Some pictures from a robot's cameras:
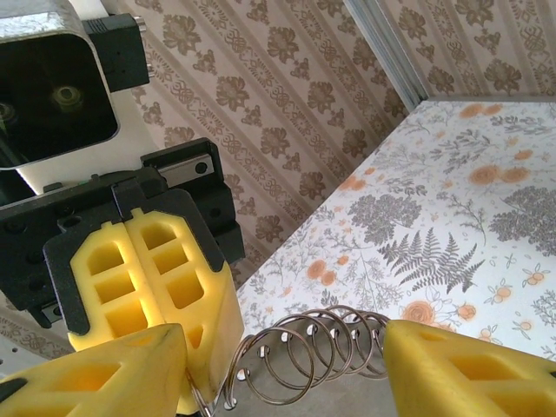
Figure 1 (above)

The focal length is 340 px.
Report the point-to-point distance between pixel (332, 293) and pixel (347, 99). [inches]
Roughly 17.5 in.
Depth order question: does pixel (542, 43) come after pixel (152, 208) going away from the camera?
Yes
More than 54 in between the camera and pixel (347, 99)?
No
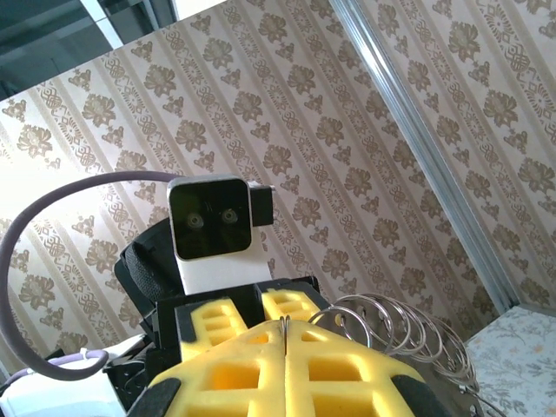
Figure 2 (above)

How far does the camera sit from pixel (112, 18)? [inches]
It's 109.6 in away.
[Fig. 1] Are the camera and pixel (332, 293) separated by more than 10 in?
Yes
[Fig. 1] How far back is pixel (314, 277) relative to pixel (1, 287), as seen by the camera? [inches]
About 18.5 in further away.
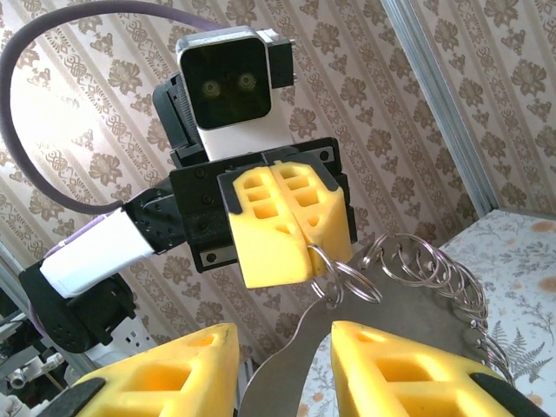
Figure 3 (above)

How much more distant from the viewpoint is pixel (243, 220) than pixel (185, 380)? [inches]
About 2.6 in further away.
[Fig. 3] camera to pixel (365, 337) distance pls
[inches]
It's about 3.2 in away.
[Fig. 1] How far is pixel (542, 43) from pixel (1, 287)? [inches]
approx 26.6 in
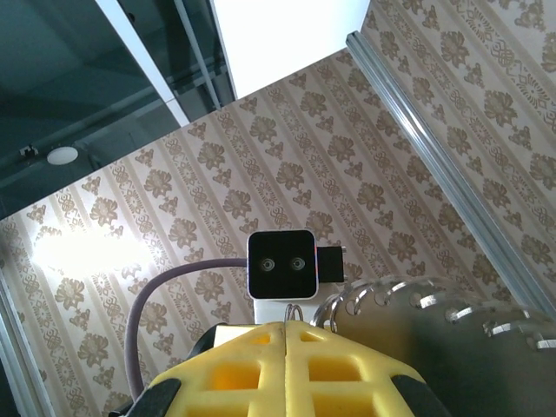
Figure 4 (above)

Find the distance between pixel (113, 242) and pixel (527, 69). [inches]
Estimated: 33.8 in.
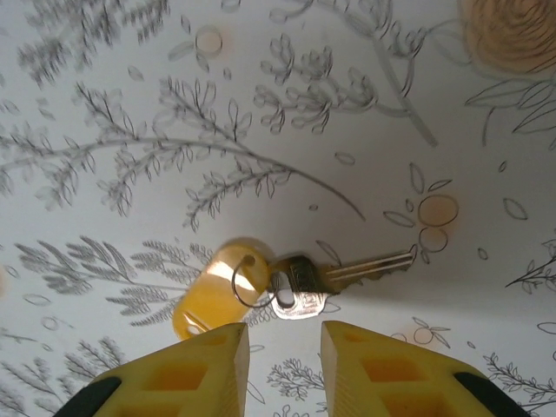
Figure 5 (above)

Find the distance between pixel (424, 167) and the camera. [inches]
It's roughly 4.4 in from the lens.
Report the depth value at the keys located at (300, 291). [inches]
Close to 4.9 in.
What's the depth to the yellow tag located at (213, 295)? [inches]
Maybe 4.9 in.
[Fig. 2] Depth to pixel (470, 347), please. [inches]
I'd estimate 28.4 in.
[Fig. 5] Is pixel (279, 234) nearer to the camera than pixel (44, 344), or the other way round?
I'd say pixel (279, 234).
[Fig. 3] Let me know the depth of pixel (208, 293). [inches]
It's about 31.5 in away.
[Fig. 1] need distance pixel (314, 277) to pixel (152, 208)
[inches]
Estimated: 19.6 in.
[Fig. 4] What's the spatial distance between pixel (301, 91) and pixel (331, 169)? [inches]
It's about 8.6 in.
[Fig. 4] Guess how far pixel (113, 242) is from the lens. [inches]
Looks like 30.6 in.
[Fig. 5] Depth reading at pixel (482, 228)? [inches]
Pixel (482, 228) sits about 4.4 in away.
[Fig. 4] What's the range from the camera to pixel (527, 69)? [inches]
Estimated at 20.3 in.
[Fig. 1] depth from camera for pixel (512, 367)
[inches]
Maybe 2.6 in.
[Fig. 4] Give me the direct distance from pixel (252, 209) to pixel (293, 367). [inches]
That's roughly 28.9 in.
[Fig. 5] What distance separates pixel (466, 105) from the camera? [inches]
4.1 in.
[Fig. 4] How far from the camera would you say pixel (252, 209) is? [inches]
31.3 in, roughly.
